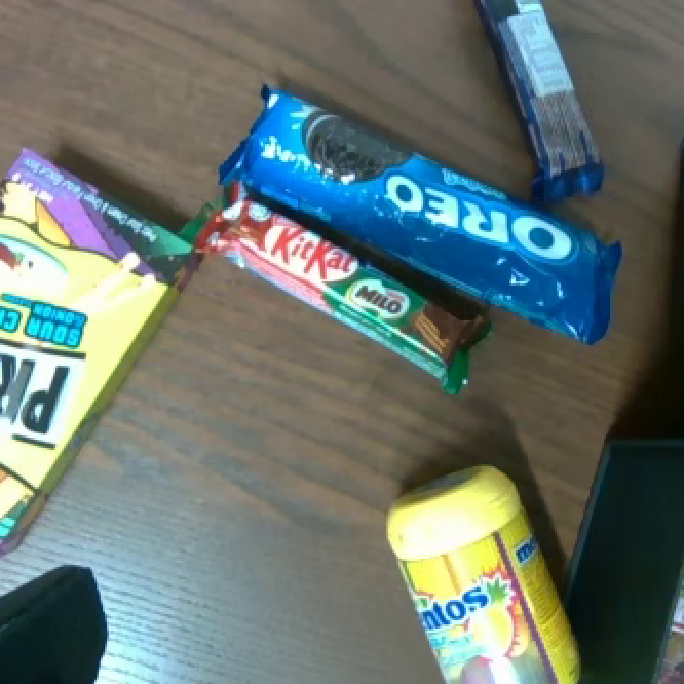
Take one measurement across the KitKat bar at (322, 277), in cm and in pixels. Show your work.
Real span ~ 12.9 cm
Opposite edges: (209, 216), (467, 356)
Span in the image = sqrt((467 - 209)**2 + (356 - 216)**2) = 294 px
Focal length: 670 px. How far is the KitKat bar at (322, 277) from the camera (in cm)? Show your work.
Depth = focal length * real span / span in the image = 670 * 12.9 / 294 = 29.4 cm
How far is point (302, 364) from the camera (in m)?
0.306
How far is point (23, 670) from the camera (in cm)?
7.8
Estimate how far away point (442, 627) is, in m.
0.259
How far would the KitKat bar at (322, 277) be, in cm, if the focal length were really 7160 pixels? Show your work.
Depth = focal length * real span / span in the image = 7160 * 12.9 / 294 = 314.2 cm
